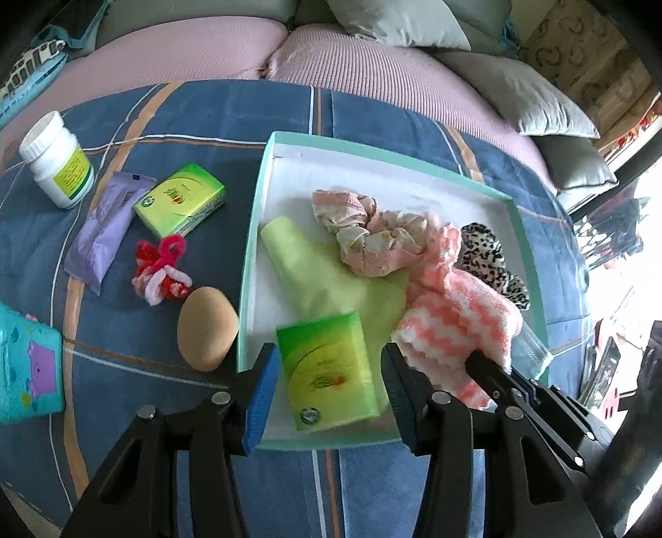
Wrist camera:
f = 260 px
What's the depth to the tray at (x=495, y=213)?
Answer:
Estimated at 0.273 m.
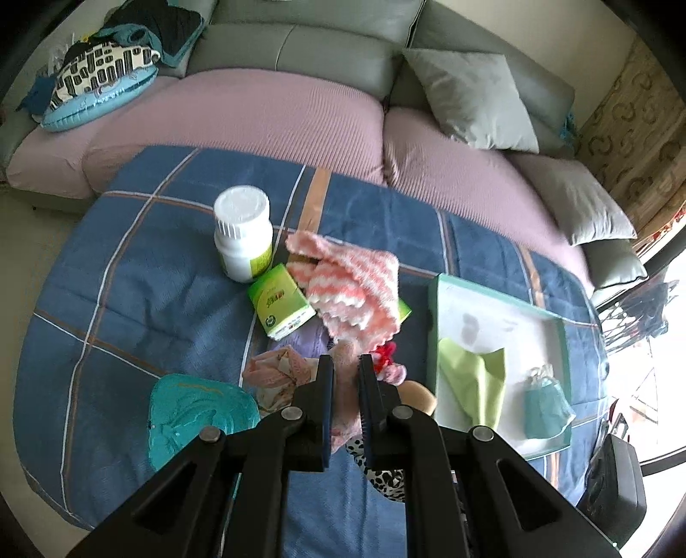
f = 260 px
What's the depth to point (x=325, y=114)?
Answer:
Estimated at 0.504 m.
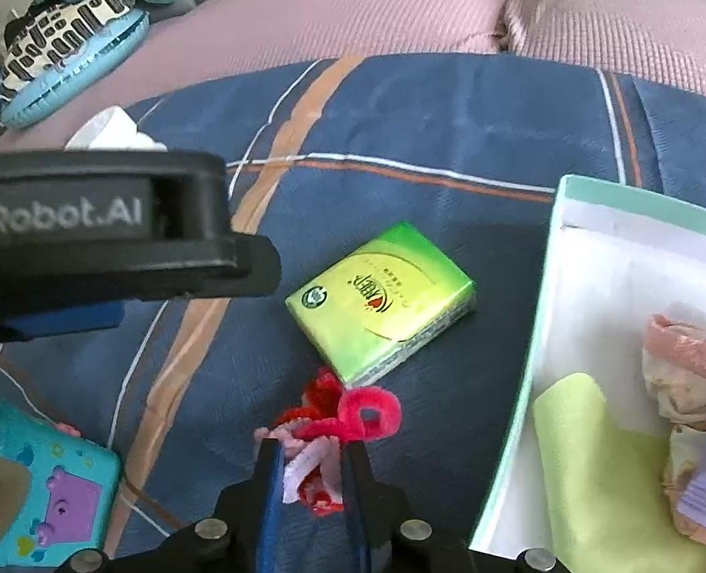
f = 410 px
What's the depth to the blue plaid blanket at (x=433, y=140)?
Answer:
Estimated at 0.223 m.
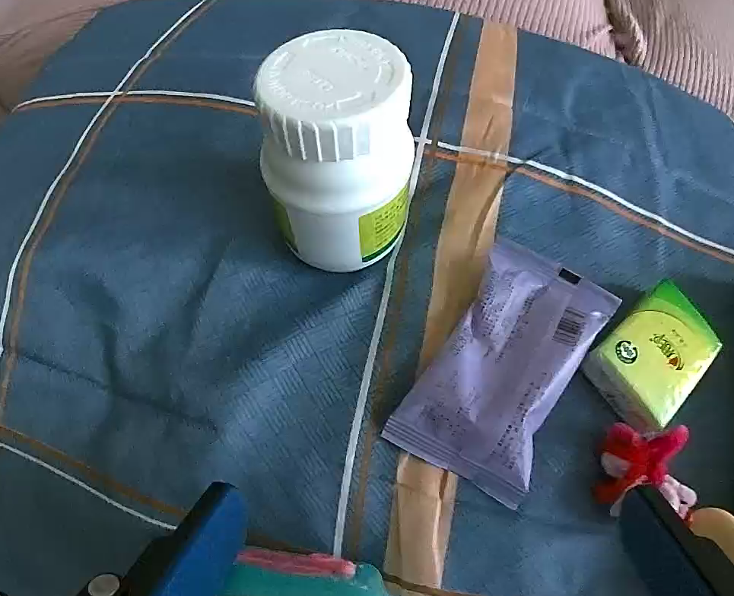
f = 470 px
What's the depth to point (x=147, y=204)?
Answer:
Estimated at 0.222 m.
